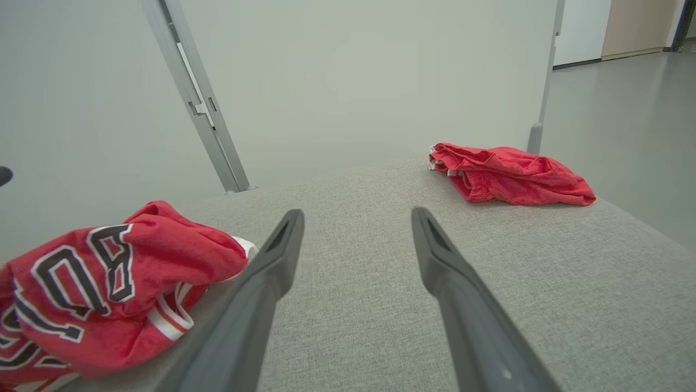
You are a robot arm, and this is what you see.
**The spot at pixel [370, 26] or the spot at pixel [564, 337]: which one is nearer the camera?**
The spot at pixel [564, 337]

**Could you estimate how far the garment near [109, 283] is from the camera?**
7.3 inches

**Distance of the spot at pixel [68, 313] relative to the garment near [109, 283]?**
1.1 inches

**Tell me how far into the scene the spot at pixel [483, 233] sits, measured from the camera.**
11.0 inches

